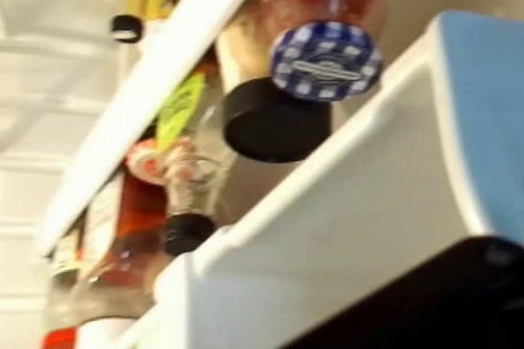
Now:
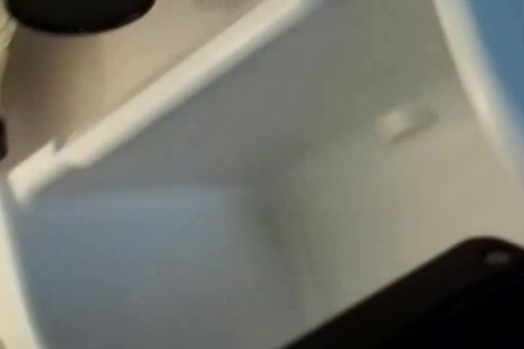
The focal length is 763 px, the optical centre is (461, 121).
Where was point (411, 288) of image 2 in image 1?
on the gripper
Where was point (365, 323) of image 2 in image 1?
on the gripper
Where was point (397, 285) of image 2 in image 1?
on the gripper
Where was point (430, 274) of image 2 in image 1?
on the gripper
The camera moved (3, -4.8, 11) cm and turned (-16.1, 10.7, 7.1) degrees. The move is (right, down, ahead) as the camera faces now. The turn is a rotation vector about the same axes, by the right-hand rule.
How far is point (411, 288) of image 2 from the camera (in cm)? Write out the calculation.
In image 1: it moves with the camera, so can't triangulate
Depth ≈ 11.1 cm
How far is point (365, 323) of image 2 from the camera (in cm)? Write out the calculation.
In image 1: it moves with the camera, so can't triangulate
Depth ≈ 10.3 cm
